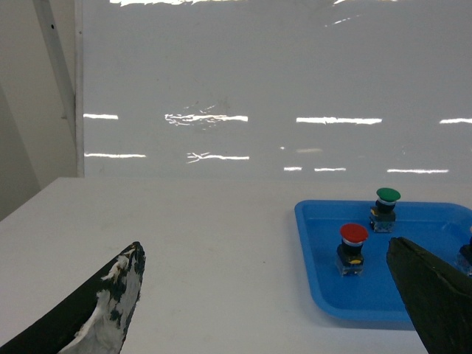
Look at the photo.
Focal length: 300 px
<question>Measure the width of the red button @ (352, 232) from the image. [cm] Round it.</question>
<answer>4 cm</answer>
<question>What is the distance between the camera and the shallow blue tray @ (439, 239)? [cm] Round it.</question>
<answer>52 cm</answer>
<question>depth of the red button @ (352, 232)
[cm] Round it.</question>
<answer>41 cm</answer>
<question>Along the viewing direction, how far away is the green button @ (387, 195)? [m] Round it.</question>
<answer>0.50 m</answer>
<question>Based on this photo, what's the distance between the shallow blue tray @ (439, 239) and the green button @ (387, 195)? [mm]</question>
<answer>128 mm</answer>
